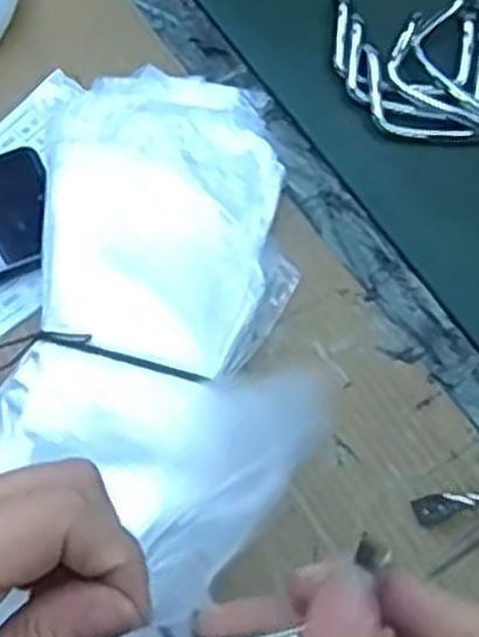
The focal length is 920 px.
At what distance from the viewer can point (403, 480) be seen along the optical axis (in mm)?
500

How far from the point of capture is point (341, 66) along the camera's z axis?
1.927 feet

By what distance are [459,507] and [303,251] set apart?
0.522 ft

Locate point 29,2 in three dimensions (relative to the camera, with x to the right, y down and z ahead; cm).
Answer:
(-14.2, -21.5, 59.5)

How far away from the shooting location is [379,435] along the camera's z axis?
507 mm

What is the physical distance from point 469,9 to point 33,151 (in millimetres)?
299

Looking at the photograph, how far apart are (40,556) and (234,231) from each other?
0.937ft

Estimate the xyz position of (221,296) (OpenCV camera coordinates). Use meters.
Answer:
(-0.011, -0.013, 0.505)

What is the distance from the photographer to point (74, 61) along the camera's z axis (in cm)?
58.6

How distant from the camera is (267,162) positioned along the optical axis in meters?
0.54

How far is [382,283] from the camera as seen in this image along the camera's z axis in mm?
541

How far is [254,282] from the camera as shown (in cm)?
51.1

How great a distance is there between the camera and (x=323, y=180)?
563 mm

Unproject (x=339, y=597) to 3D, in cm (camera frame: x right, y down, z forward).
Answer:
(3.0, 8.4, 30.1)

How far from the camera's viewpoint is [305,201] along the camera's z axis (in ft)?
1.81
